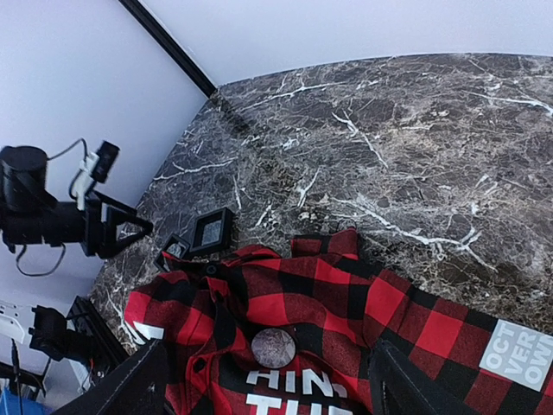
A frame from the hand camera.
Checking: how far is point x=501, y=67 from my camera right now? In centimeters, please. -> 33.9
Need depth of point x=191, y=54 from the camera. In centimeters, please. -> 77.7
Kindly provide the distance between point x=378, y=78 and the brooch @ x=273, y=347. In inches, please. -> 18.5
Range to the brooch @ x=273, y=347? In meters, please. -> 0.265
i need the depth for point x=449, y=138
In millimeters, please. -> 340
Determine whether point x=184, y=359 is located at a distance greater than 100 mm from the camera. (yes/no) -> yes
